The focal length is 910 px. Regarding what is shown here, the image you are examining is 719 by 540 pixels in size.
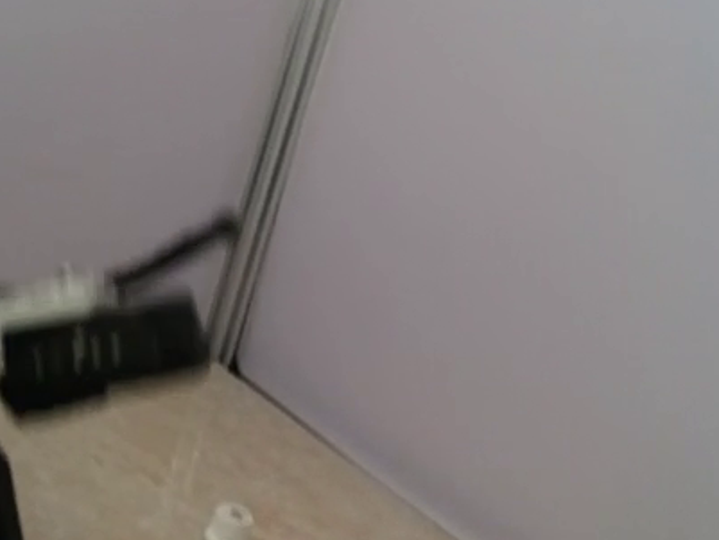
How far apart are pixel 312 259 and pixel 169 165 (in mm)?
181

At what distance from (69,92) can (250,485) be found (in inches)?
15.91

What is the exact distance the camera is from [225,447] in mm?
799

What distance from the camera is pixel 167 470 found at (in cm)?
72.1

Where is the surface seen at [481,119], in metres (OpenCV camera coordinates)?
(0.112, -0.138, 0.834)

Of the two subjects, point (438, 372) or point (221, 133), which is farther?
point (221, 133)

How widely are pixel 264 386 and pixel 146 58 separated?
38.2 cm

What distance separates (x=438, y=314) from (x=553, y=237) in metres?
0.140

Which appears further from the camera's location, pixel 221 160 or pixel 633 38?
pixel 221 160

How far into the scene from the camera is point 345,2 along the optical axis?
3.210ft

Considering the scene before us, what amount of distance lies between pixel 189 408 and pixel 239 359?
20.3cm

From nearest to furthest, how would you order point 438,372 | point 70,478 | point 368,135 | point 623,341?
point 70,478 → point 623,341 → point 438,372 → point 368,135

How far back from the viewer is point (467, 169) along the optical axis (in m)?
0.840

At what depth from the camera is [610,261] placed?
72.8 cm

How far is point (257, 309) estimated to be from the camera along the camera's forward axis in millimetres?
1039

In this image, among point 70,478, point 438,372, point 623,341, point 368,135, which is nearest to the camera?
point 70,478

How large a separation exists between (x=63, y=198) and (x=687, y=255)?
576 millimetres

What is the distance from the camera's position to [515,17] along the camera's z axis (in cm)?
81.5

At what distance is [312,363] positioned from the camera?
0.966 m

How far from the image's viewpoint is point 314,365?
0.963 m

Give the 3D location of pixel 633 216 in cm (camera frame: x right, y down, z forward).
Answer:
(21.9, -4.4, 71.6)

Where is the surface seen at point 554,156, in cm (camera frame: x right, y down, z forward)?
(16.7, -9.7, 77.4)

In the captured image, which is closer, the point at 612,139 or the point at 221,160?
the point at 612,139
